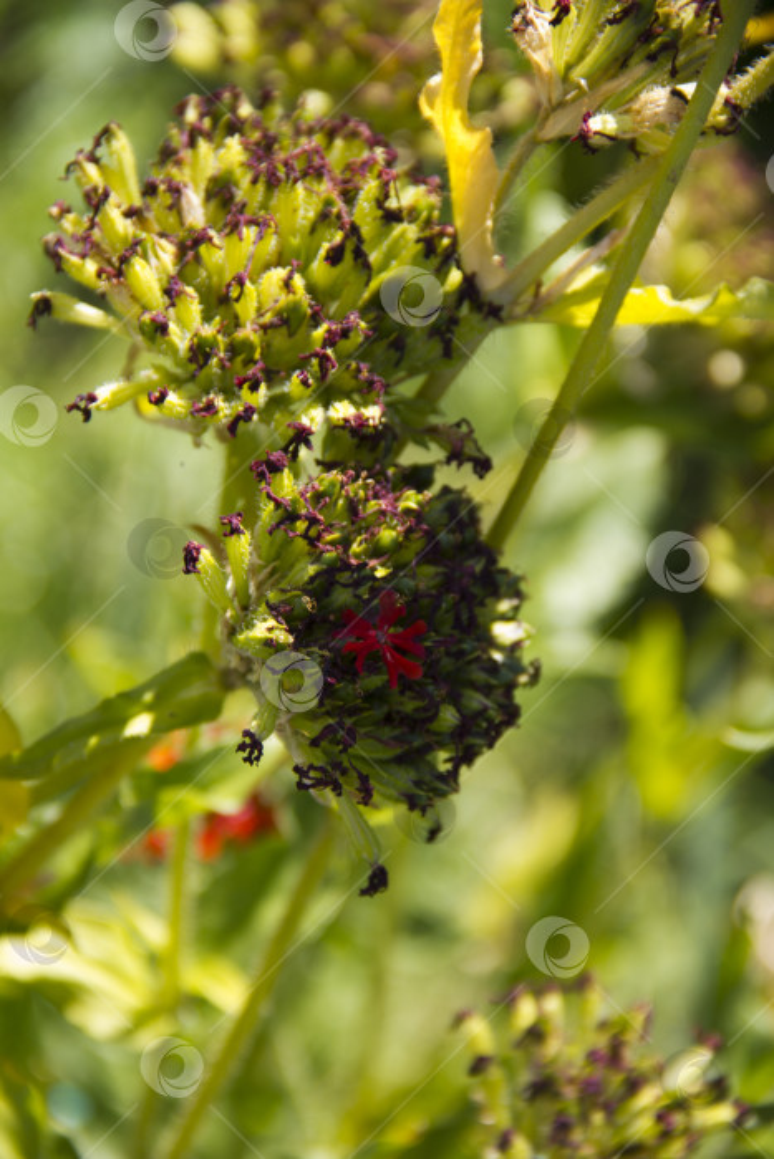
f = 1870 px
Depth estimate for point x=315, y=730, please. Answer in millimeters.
About 295 mm.

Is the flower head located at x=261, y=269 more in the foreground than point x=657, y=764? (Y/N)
Y.

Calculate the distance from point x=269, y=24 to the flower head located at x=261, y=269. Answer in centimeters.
About 15.4 cm.

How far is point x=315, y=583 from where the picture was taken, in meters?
About 0.294 m.

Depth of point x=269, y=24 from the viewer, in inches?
About 17.5 in.

